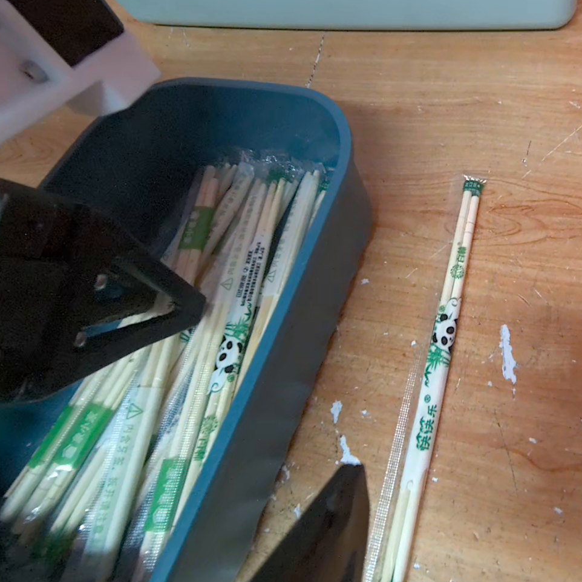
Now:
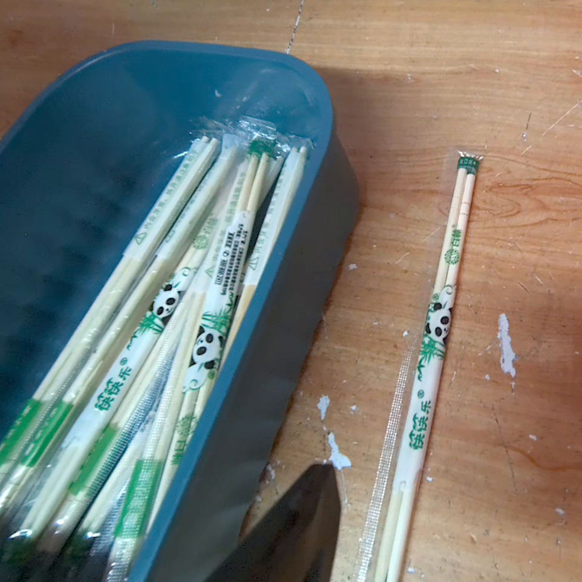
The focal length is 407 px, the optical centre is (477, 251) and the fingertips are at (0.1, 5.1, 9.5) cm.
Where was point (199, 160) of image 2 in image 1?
[221, 185]
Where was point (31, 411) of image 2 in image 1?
[65, 416]
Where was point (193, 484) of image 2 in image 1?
[217, 481]
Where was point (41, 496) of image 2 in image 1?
[75, 494]
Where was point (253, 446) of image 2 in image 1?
[272, 444]
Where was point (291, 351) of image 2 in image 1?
[308, 357]
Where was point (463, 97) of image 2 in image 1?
[469, 126]
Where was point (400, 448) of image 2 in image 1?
[408, 449]
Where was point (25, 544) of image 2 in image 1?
[62, 538]
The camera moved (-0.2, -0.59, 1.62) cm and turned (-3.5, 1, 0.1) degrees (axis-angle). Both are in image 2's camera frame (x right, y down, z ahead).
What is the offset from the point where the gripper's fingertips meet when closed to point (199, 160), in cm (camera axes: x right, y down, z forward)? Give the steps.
Same point in image 1: (221, 185)
Lens distortion: small
With the camera's turn undone = (221, 185) rotated by (3.5, -1, -0.1) degrees = (208, 159)
Parallax in x = 208 − 199 = 9 px, too small to triangulate
Depth by eye ≈ 24.9 cm
Right of the camera ≈ -17.0 cm
Down from the camera ≈ -5.2 cm
From the fingertips = (right, down, depth) − fingertips = (-17.0, -5.2, 24.9) − (0.1, 5.1, 9.5) = (-17.1, -10.3, 15.4) cm
Between the fingers? no
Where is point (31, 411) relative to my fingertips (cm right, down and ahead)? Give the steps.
Same point in image 1: (65, 416)
Lens distortion: small
With the camera's turn undone = (65, 416) rotated by (3.5, -1, -0.1) degrees = (60, 391)
Parallax in x = 60 − 31 = 29 px
Pixels from centre = 60 − 477 = -417 px
Depth = (focal length × move right − pixels from centre × move ahead) / parallax = (407 × (-0.2) − (-417) × 1.62) / 29 = (-81.4 − (-675.54)) / 29 = 594.14 / 29 = 20.5 cm
Right of the camera ≈ -22.5 cm
Down from the camera ≈ 7.6 cm
From the fingertips = (right, down, depth) − fingertips = (-22.5, 7.6, 20.5) − (0.1, 5.1, 9.5) = (-22.6, 2.5, 11.0) cm
Between the fingers? no
